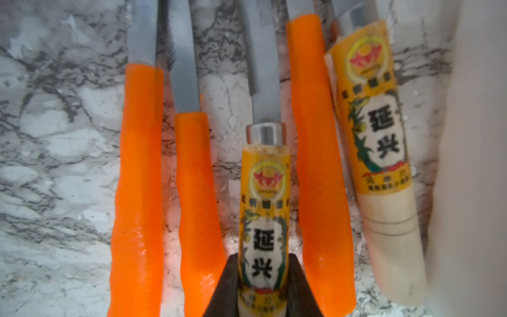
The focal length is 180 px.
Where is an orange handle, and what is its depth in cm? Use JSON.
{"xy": [324, 218], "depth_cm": 8.0}
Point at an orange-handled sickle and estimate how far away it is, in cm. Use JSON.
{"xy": [203, 254], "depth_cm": 9.7}
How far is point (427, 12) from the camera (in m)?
0.080
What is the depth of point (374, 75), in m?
0.066
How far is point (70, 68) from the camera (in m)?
0.088
